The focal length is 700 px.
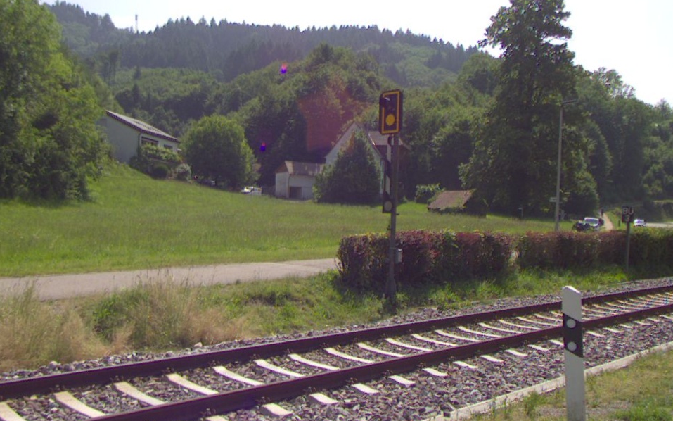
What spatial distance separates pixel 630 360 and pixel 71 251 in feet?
50.6

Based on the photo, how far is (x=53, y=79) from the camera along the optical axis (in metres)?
53.3

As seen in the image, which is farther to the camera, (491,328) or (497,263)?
(497,263)

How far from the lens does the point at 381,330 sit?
1032cm

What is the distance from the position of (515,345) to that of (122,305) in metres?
5.76

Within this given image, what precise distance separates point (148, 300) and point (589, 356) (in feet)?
20.4

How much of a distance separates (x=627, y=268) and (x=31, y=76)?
4023 cm

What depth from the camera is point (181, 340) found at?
9.87m

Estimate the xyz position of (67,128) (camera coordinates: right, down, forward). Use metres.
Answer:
(-20.93, -6.16, 52.13)

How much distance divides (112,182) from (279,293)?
61.3m

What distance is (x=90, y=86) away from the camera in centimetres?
5304

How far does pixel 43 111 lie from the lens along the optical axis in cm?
5510

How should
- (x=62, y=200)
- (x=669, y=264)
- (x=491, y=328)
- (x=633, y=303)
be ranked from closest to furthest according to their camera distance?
(x=491, y=328)
(x=633, y=303)
(x=669, y=264)
(x=62, y=200)

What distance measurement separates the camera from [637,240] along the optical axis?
25.2 metres

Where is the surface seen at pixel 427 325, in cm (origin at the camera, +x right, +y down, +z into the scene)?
(139, 174, 1119)

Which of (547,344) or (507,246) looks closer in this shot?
(547,344)

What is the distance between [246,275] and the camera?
1433 centimetres

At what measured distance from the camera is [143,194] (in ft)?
224

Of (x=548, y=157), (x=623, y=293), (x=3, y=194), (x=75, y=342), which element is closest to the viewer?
(x=75, y=342)

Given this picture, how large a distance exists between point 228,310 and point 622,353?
19.2 ft

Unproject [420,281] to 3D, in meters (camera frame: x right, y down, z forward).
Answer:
(1.88, 1.57, 16.41)

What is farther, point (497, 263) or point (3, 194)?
point (3, 194)

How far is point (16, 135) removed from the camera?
51342mm
